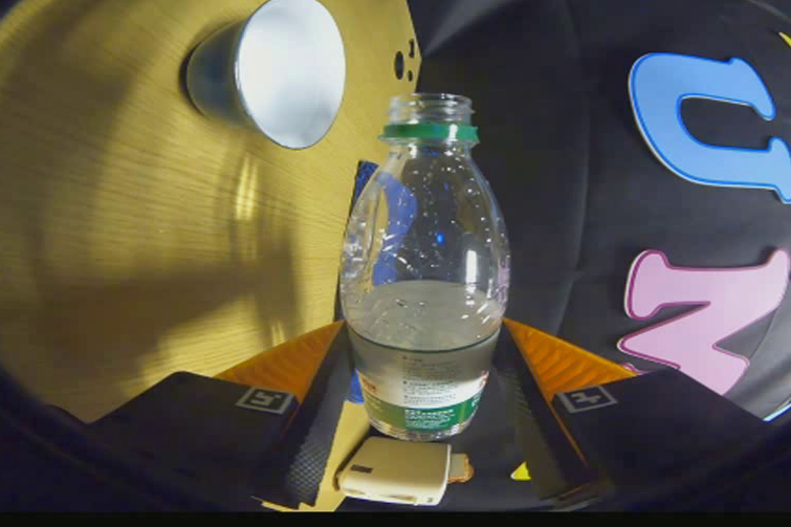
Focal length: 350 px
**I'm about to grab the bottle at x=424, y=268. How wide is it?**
About 2 in.

